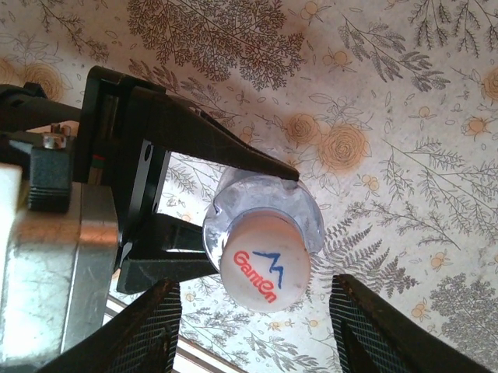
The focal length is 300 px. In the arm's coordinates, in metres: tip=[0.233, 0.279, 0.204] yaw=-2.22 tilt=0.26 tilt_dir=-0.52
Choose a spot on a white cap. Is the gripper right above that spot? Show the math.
White cap: pixel (264, 268)
Spot straight below the gripper: (256, 284)
Gap right in the picture ~ 0.003 m
Gap up in the picture ~ 0.006 m
Picture right, in the arm's axes = (cos(yaw), sin(yaw)) = (cos(-2.22), sin(-2.22)) = (-0.605, -0.797)
Picture up, in the arm's axes = (-sin(yaw), cos(yaw)) = (0.797, -0.605)
Move = gap right * picture right + gap up * picture up = 0.003 * (-0.605, -0.797) + 0.006 * (0.797, -0.605) = (0.003, -0.006) m
Goal = tip + move = (0.233, 0.279) + (0.003, -0.006) = (0.236, 0.273) m
Length of the move = sqrt(0.003**2 + (-0.006)**2) = 0.007 m
Lined up (within 0.02 m)? 0.007 < 0.02, so yes
